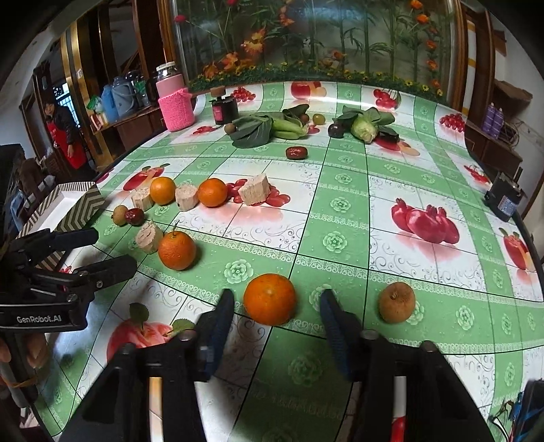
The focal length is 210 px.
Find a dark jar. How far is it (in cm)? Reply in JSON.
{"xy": [223, 108], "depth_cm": 37.8}
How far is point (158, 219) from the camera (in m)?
0.211
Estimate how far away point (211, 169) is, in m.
0.268
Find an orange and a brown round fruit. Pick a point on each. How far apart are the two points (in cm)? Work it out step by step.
Orange: pixel (269, 296), depth ≈ 11.6 cm
Brown round fruit: pixel (397, 298), depth ≈ 10.9 cm
Offset in the image plane ≈ 7.9 cm
Depth offset = 11.6 - 10.9 = 0.7 cm
Distance = √(offset in the image plane² + depth offset²) = √(7.9² + 0.7²) = 7.9 cm
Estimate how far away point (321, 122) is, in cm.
35.6
